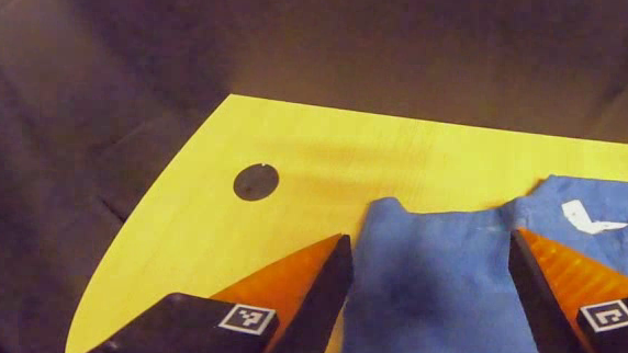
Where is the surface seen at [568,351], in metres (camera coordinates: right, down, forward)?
(0.060, 0.059, 0.066)

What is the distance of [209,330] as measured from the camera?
0.279 feet

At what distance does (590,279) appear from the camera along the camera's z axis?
0.088m

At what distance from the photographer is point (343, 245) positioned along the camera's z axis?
0.166 metres

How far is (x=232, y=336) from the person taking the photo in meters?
0.082

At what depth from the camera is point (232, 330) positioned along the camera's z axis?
85 millimetres

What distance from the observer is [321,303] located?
0.127 metres

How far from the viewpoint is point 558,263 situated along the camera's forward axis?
105 mm

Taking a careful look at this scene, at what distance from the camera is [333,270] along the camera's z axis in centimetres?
14.9

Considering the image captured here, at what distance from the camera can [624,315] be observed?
0.191 feet

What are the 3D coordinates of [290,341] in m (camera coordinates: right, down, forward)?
(-0.011, 0.054, 0.092)
